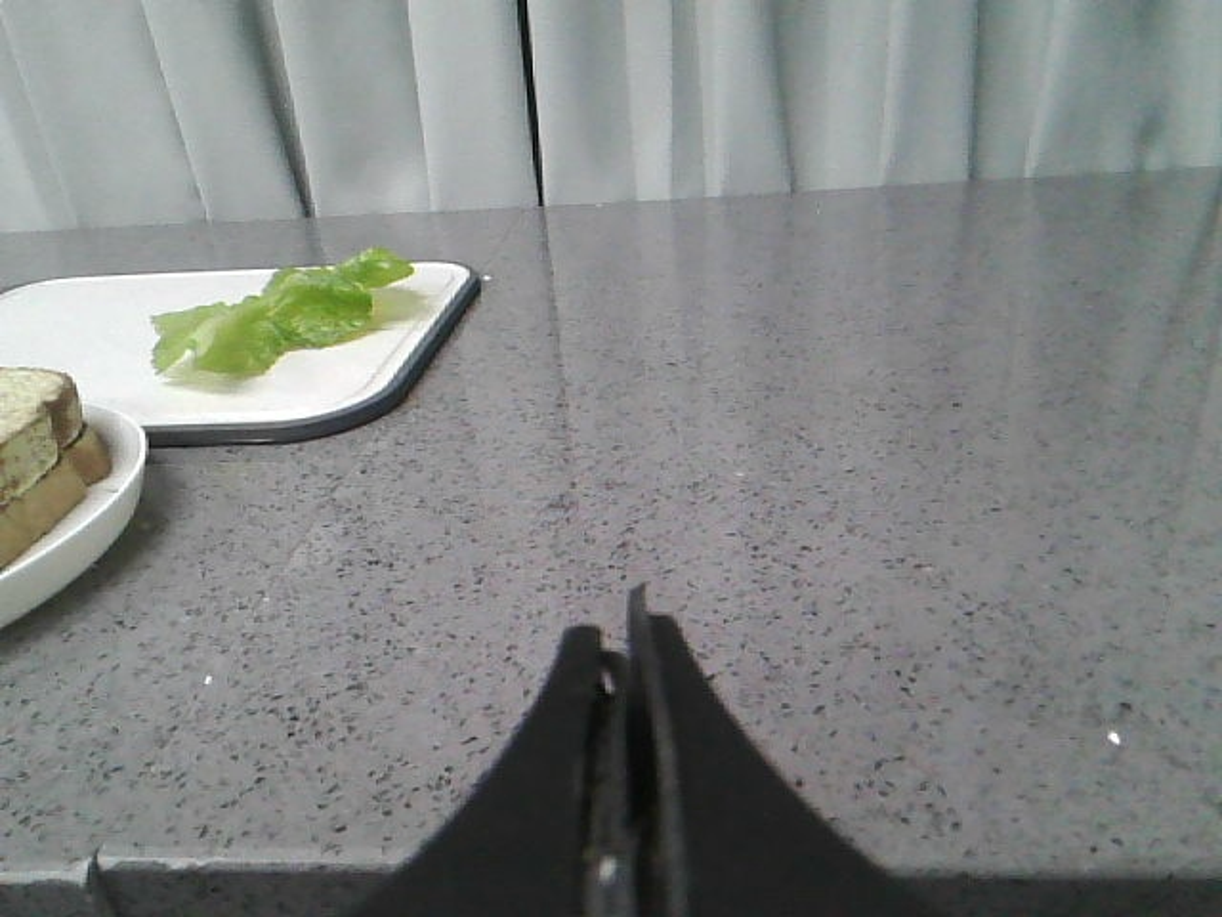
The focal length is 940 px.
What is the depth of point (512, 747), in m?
0.085
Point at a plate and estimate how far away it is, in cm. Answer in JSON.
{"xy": [62, 554], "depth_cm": 28.3}
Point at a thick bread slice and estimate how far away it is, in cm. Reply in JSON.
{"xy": [62, 488], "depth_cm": 33.3}
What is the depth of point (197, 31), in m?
0.714
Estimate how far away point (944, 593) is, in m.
0.265
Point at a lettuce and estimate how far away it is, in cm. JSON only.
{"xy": [312, 306], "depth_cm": 47.7}
